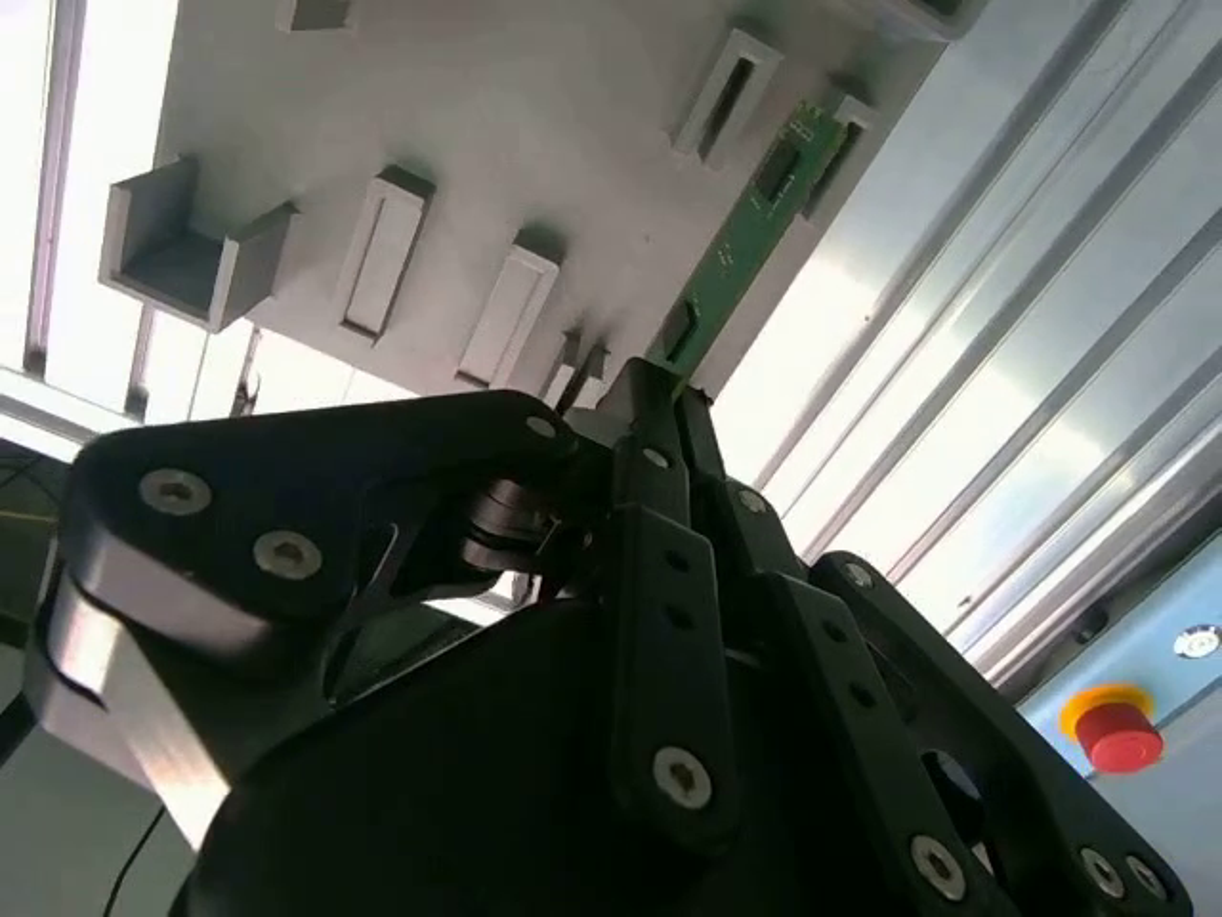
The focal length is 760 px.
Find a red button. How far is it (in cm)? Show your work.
Pixel: (1117, 736)
Endpoints: (1102, 705), (1137, 771)
Apparent size = sqrt((1137 - 1102)**2 + (771 - 705)**2) = 75 px
True size ~ 2.9 cm
Distance from the camera = focal length * true size / apparent size = 760 * 2.9 / 75 = 29.4 cm
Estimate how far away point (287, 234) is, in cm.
25.6
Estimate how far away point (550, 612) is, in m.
0.09
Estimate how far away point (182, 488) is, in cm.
7.5
